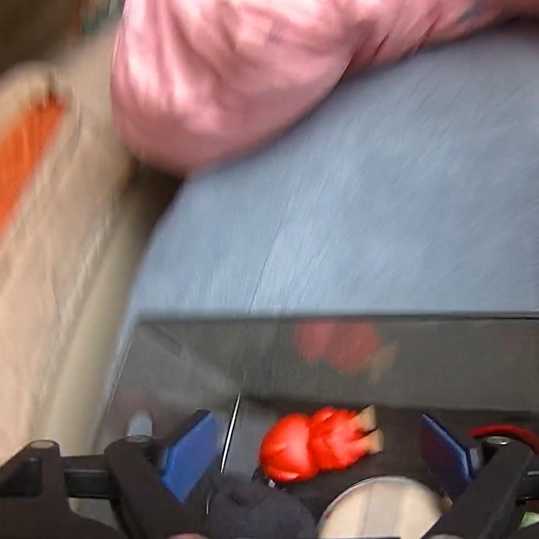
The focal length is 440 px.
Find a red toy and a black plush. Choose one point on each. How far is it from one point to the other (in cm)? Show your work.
Red toy: at (329, 440), depth ≈ 32.2 cm
Black plush: at (251, 509), depth ≈ 28.3 cm
Gap across the image ≈ 6.8 cm
Depth gap = 32.2 − 28.3 = 3.9 cm
Total distance = √(gap across the image² + depth gap²) = √(6.8² + 3.9²) = 7.8 cm
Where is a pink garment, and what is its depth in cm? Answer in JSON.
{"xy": [244, 21], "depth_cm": 38.0}
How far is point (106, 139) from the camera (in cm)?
79.0
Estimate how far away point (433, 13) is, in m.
0.458
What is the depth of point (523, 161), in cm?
38.9
